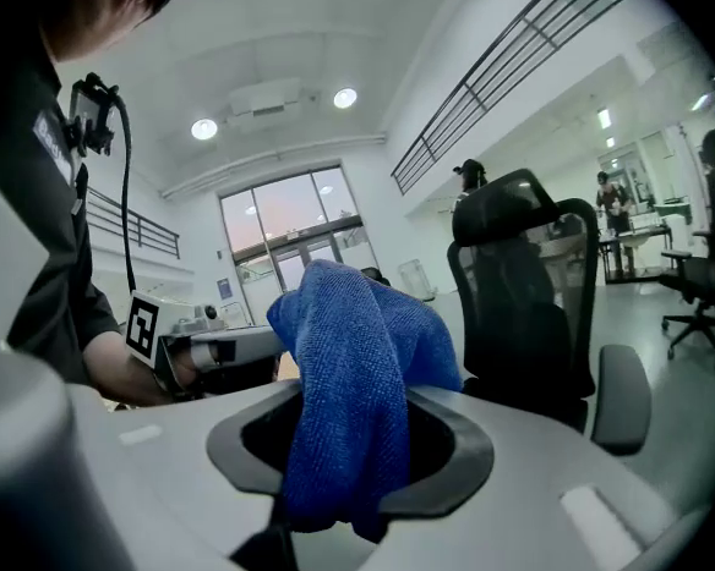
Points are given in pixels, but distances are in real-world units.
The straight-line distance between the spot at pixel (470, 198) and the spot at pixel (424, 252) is 15 ft.
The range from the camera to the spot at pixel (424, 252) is 16 ft.
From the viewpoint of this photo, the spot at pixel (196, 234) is 12 ft away.
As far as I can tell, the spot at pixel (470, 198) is 2 ft from the camera.
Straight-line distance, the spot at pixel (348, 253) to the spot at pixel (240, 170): 12 ft.
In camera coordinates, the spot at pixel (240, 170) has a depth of 13 ft.
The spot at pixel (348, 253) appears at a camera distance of 16 ft.
